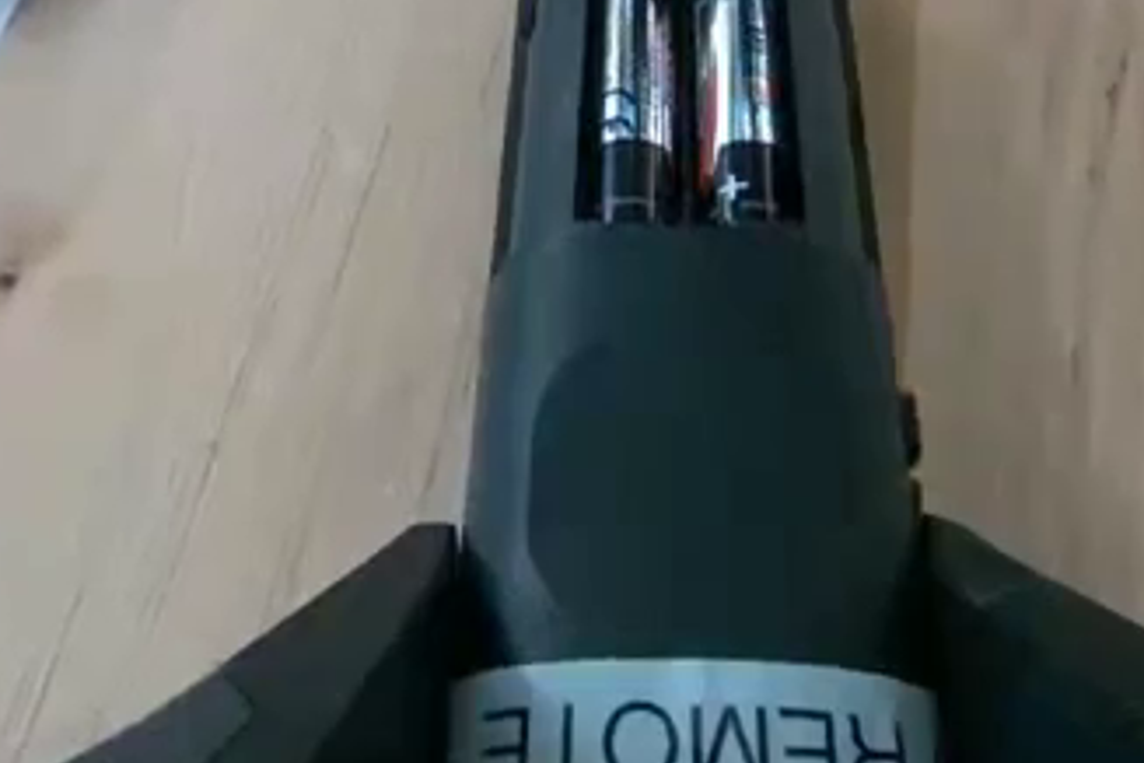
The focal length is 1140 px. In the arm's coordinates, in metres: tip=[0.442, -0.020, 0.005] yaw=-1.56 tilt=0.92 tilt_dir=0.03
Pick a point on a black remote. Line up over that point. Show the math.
Black remote: at (687, 372)
Spot straight below the gripper: (672, 577)
Error right in the picture ≈ 0.001 m
Error up in the picture ≈ 0.010 m
Picture right, in the arm's axes = (cos(yaw), sin(yaw)) = (cos(-1.56), sin(-1.56)) = (0.011, -1.000)
Picture up, in the arm's axes = (-sin(yaw), cos(yaw)) = (1.000, 0.011)
Move = error right × picture right + error up × picture up = 0.001 × (0.011, -1.000) + 0.010 × (1.000, 0.011) = (0.010, -0.001) m
Goal = tip + move = (0.442, -0.020) + (0.010, -0.001) = (0.452, -0.021) m
Length of the move = √(0.010² + (-0.001)²) = 0.010 m
Lined up already (within 0.02 m)? 0.010 < 0.02, so yes
